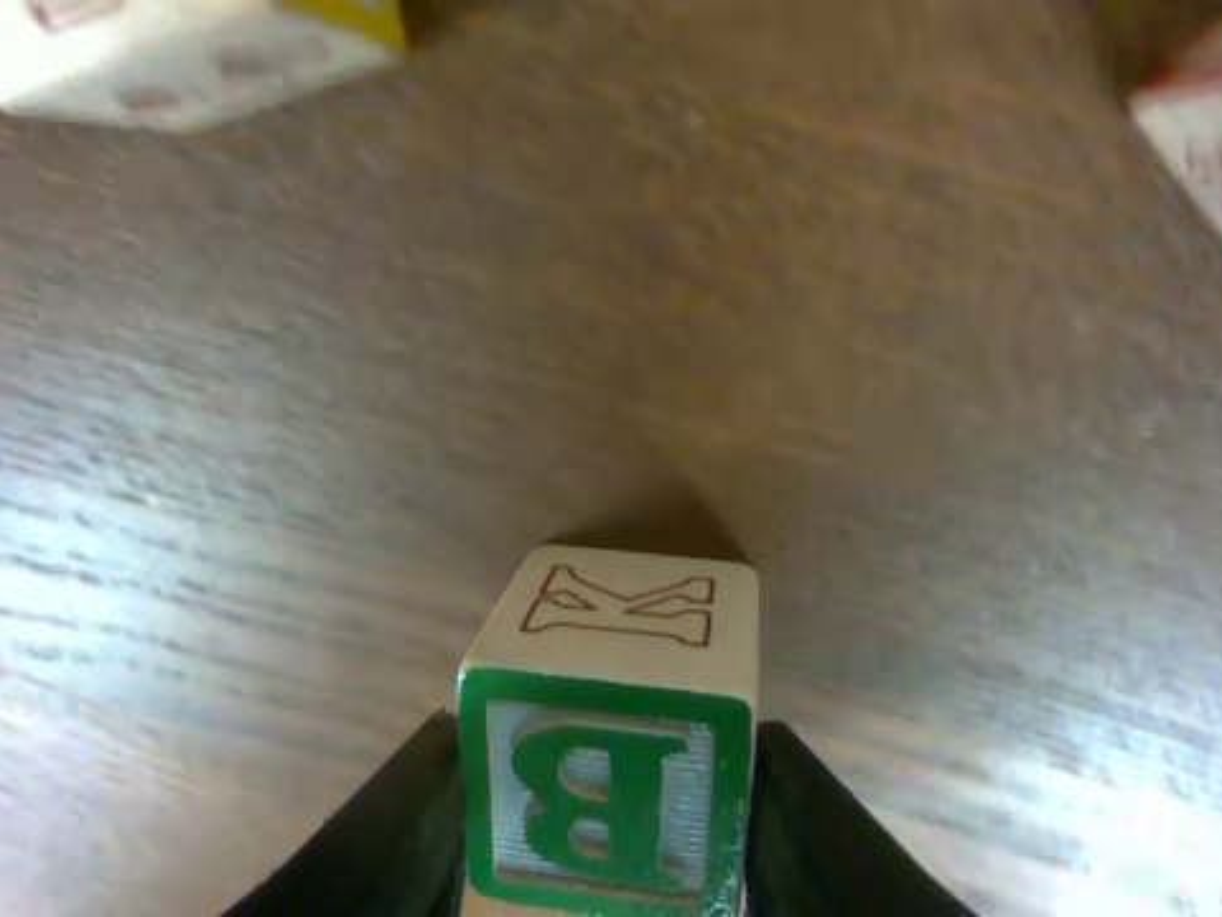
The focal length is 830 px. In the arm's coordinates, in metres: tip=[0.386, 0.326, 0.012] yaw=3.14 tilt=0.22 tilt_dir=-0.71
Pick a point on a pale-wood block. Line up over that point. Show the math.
Pale-wood block: pixel (609, 762)
Going straight down, the gripper lands at: (599, 759)
Gap right in the image ≈ 0.004 m
Gap up in the image ≈ 0.009 m
Image right, in the arm's axes = (cos(yaw), sin(yaw)) = (cos(3.14), sin(3.14)) = (-1.000, 0.002)
Image up, in the arm's axes = (-sin(yaw), cos(yaw)) = (-0.002, -1.000)
Move = gap right × image right + gap up × image up = 0.004 × (-1.000, 0.002) + 0.009 × (-0.002, -1.000) = (-0.004, -0.009) m
Target = tip + move = (0.386, 0.326) + (-0.004, -0.009) = (0.382, 0.317) m
Distance to move = √((-0.004)² + (-0.009)²) = 0.010 m
Already lined up (within 0.02 m)? 0.010 < 0.02, so yes
